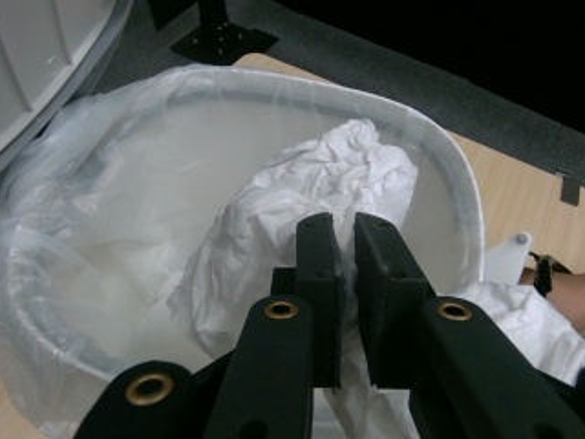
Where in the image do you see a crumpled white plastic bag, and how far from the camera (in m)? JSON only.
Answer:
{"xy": [322, 180], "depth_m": 0.130}

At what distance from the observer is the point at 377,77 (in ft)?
5.143

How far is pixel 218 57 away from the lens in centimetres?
151.3

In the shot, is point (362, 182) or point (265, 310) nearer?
point (265, 310)

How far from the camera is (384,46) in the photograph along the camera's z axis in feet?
5.499

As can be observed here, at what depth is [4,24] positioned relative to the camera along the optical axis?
149mm

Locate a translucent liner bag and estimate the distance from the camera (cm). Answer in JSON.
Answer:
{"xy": [57, 211], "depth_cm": 18.4}

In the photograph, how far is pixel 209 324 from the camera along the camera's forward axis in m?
0.124

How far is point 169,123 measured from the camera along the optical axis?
24.7 centimetres

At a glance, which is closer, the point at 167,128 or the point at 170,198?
the point at 167,128

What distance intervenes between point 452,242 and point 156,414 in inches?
6.77

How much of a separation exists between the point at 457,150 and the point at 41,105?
20.4cm

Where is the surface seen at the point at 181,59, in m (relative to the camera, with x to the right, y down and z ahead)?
(-0.413, -0.600, 1.499)

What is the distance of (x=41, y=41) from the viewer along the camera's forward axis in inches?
6.75

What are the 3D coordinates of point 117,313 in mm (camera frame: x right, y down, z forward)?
(-107, 58, 247)

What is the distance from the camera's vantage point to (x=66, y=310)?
0.531ft

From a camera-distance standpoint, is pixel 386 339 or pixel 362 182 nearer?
pixel 386 339

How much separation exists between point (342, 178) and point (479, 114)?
1565 millimetres

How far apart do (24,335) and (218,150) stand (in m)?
0.158
